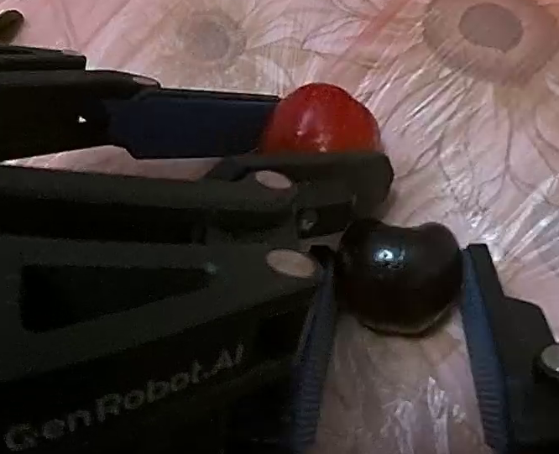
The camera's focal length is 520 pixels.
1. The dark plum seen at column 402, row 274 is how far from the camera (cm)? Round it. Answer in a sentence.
The camera is separated from the dark plum seen at column 402, row 274 by 11cm.
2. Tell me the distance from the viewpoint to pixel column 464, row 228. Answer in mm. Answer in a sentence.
The depth of pixel column 464, row 228 is 124mm.
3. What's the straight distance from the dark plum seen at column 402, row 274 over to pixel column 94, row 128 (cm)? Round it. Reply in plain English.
Straight-line distance, the dark plum seen at column 402, row 274 to pixel column 94, row 128: 8cm.
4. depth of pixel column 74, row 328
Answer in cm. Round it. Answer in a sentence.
Measured from the camera, pixel column 74, row 328 is 5cm away.
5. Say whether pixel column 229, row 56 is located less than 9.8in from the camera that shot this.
yes
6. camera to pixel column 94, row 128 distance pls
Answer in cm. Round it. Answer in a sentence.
Pixel column 94, row 128 sits 13cm from the camera.
